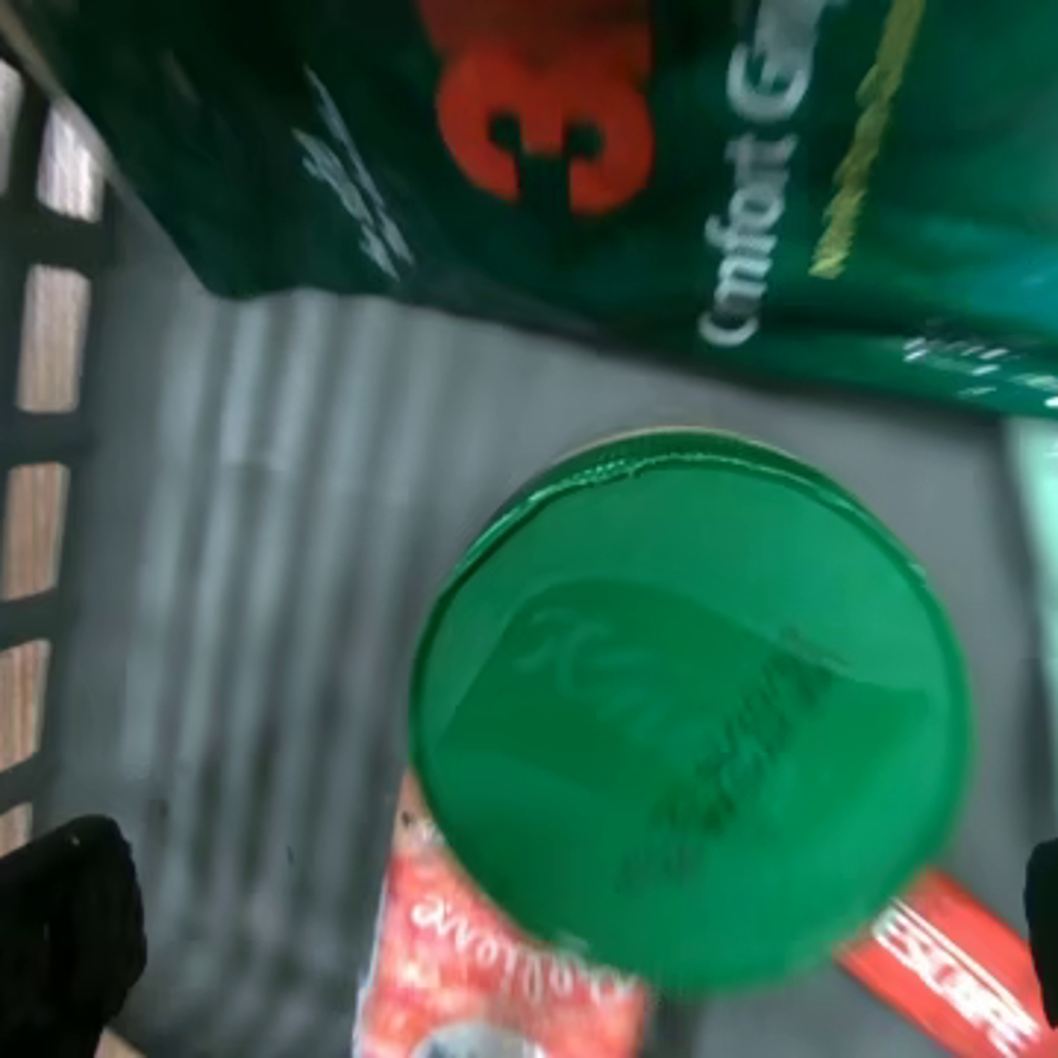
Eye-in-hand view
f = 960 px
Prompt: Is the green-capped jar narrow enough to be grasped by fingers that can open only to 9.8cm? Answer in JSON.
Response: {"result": true}

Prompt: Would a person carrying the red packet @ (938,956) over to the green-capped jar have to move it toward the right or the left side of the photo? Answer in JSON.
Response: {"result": "left"}

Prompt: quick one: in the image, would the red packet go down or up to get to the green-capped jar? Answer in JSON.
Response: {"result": "up"}

